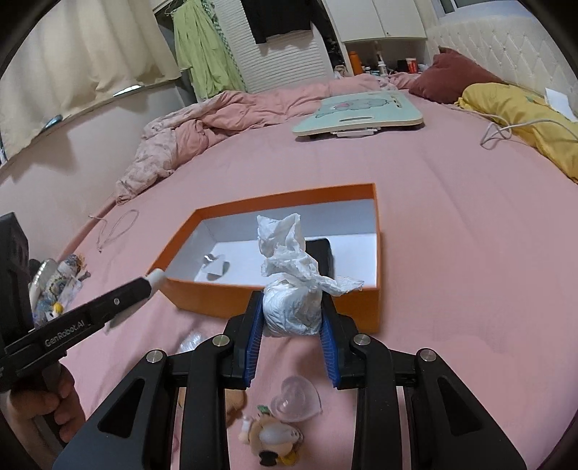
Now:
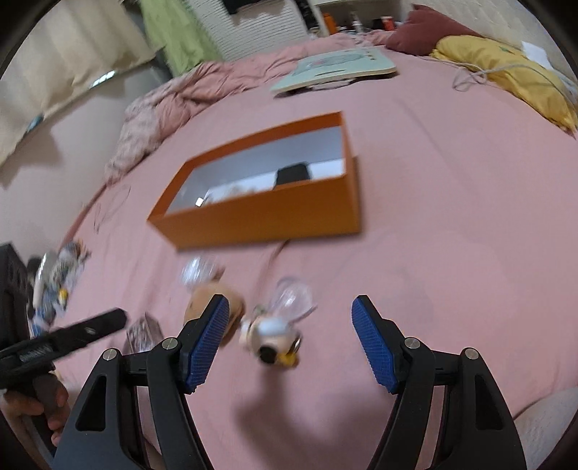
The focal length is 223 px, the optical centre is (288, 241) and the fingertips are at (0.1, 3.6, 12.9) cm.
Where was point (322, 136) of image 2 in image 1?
[352, 208]
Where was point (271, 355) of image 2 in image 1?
[272, 457]
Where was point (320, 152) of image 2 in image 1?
[345, 223]
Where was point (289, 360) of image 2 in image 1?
[290, 460]
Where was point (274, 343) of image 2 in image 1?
[275, 449]
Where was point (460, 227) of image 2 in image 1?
[484, 330]
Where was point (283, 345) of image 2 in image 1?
[284, 449]
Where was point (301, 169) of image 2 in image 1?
[324, 245]
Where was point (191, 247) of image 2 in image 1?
[192, 311]
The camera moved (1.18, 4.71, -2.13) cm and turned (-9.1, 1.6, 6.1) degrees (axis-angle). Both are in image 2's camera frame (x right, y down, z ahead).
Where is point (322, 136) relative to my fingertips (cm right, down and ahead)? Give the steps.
Same point in image 1: (352, 208)
Lens distortion: too large to triangulate
Depth ≈ 24.5 cm
Right of the camera ≈ 4.0 cm
Down from the camera ≈ -12.6 cm
Offset = (right, down, depth) - fingertips = (4.0, -12.6, 24.5) - (0.1, 3.6, 12.9) = (3.9, -16.2, 11.6) cm
If I closed now, would that point be between the fingertips? no
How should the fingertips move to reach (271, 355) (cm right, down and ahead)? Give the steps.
Same point in image 1: (272, 457)
Lens distortion: too large to triangulate
Depth ≈ 12.7 cm
Right of the camera ≈ -1.1 cm
Down from the camera ≈ 7.2 cm
Offset = (right, down, depth) - fingertips = (-1.1, 7.2, 12.7) - (0.1, 3.6, 12.9) = (-1.2, 3.6, -0.2) cm
If I closed now, would that point be between the fingertips? no
